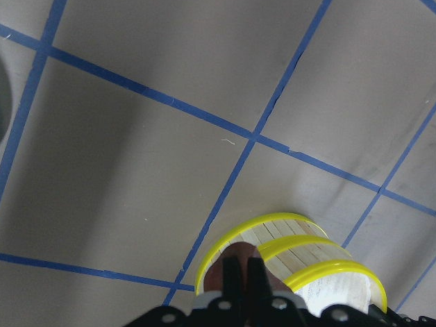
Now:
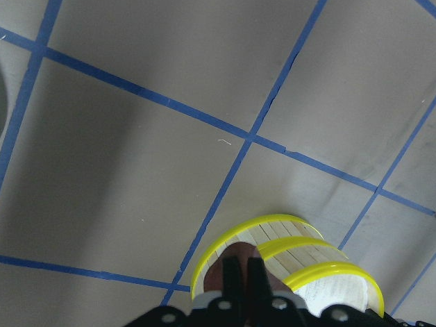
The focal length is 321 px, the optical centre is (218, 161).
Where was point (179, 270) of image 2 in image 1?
[182, 269]
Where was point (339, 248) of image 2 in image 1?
[343, 246]
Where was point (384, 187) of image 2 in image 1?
[387, 188]
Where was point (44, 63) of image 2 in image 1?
[49, 62]
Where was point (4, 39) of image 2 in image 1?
[9, 38]
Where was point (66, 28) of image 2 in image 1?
[71, 27]
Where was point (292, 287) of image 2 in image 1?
[294, 287]
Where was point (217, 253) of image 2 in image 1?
[221, 251]
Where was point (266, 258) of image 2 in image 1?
[268, 257]
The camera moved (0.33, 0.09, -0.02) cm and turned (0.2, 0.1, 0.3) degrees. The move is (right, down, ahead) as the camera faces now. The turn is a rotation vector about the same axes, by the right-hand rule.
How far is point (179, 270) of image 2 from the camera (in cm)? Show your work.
Match in image 1: (182, 269)
Lens distortion: small
Corrected for the turn = (182, 269) rotated by (-0.2, -0.1, -0.3) degrees = (182, 270)
Shift in x = 182 − 179 = 3 px, too small to triangulate
Depth by eye ≈ 44.4 cm
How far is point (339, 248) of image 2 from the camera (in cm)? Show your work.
Match in image 1: (343, 246)
Lens distortion: small
Corrected for the turn = (343, 246) rotated by (-0.2, -0.1, -0.3) degrees = (343, 246)
Shift in x = 343 − 339 = 4 px, too small to triangulate
Depth by eye ≈ 52.5 cm
